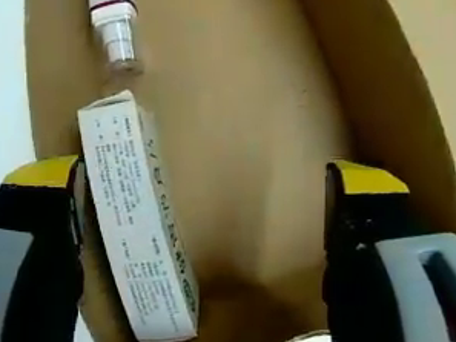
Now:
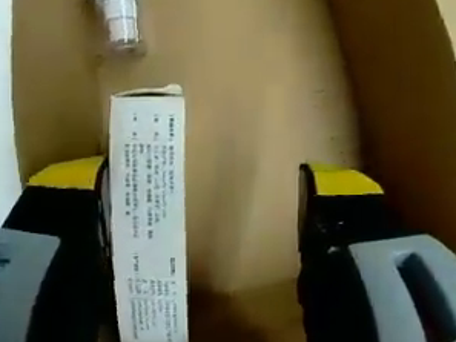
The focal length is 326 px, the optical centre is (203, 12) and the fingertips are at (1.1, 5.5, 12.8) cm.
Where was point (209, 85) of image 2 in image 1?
[202, 93]
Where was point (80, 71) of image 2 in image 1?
[86, 89]
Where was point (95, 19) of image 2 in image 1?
[96, 44]
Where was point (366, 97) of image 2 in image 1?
[347, 92]
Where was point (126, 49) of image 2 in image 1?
[124, 68]
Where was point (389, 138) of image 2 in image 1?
[372, 130]
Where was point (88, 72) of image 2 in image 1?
[93, 90]
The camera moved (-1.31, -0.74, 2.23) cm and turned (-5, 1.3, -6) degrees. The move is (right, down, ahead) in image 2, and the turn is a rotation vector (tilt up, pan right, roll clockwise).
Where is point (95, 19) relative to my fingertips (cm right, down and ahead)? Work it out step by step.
Same point in image 1: (96, 44)
Lens distortion: too large to triangulate
Estimated depth: about 18.1 cm
Right of the camera: about -6.2 cm
Down from the camera: about 0.4 cm
From the fingertips = (right, down, depth) - fingertips = (-6.2, 0.4, 18.1) - (1.1, 5.5, 12.8) = (-7.3, -5.1, 5.3) cm
Between the fingers? no
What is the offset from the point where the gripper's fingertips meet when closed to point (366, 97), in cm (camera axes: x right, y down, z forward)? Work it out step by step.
Same point in image 1: (347, 92)
Lens distortion: too large to triangulate
Estimated depth: about 16.1 cm
Right of the camera: about 9.1 cm
Down from the camera: about 4.8 cm
From the fingertips = (right, down, depth) - fingertips = (9.1, 4.8, 16.1) - (1.1, 5.5, 12.8) = (8.0, -0.7, 3.3) cm
Between the fingers? no
